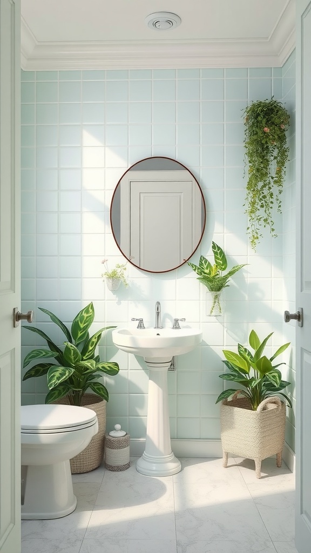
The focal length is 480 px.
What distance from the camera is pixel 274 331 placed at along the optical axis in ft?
10.4

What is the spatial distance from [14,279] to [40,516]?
4.20 feet

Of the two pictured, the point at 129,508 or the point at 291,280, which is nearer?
the point at 129,508

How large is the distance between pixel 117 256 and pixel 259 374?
1.18 meters

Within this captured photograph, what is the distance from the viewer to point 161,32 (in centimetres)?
289

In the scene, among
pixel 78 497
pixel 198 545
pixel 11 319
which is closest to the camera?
pixel 11 319

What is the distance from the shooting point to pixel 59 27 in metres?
2.86

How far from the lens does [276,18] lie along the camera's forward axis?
274cm

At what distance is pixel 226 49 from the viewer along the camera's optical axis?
3062 millimetres

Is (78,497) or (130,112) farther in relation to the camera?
(130,112)

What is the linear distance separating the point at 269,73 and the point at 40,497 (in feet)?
9.35

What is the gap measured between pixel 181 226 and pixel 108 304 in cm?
71

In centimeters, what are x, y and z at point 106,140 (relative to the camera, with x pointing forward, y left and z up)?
(318, 33, 90)

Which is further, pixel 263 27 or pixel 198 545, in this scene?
pixel 263 27

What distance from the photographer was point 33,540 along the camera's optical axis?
213 centimetres

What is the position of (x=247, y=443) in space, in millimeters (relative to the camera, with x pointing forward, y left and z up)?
(2814, -537, -978)

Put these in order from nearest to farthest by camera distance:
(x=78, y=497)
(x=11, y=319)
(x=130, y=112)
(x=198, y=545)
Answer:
(x=11, y=319) → (x=198, y=545) → (x=78, y=497) → (x=130, y=112)

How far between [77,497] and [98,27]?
8.79 feet

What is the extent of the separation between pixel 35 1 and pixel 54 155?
0.91 metres

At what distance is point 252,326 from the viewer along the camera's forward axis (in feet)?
10.4

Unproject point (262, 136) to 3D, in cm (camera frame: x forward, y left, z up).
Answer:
(292, -65, 85)

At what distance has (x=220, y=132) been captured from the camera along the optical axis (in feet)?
10.4

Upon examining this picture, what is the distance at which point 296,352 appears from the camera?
1.95 meters
